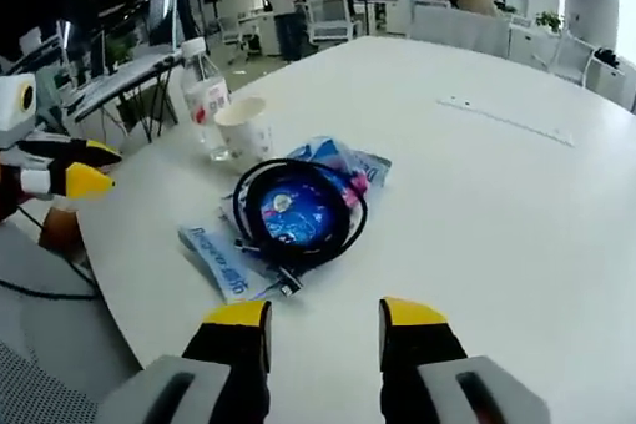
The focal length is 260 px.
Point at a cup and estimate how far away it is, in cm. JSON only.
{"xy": [246, 131], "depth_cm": 28.2}
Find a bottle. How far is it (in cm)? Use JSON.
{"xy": [203, 87], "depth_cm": 29.4}
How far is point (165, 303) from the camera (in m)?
0.20
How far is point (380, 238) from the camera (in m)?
0.24
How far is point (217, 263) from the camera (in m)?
0.21
